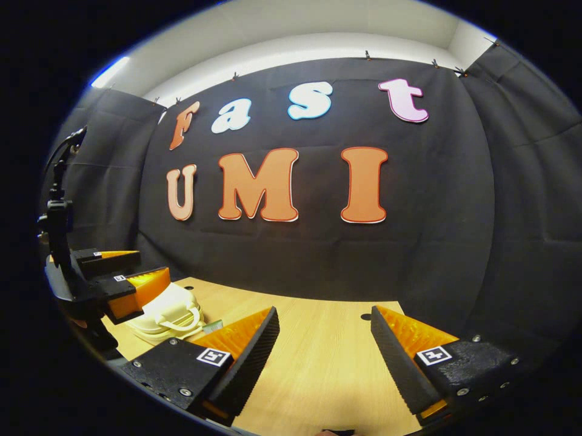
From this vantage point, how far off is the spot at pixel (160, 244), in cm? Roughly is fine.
102 cm
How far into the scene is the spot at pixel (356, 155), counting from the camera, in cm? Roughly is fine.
63 cm
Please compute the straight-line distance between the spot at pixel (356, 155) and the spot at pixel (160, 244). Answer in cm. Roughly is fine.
120 cm
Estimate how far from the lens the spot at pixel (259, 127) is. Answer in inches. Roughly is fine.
30 in
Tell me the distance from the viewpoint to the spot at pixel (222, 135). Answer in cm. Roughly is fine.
82 cm
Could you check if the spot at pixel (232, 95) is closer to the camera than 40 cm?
no
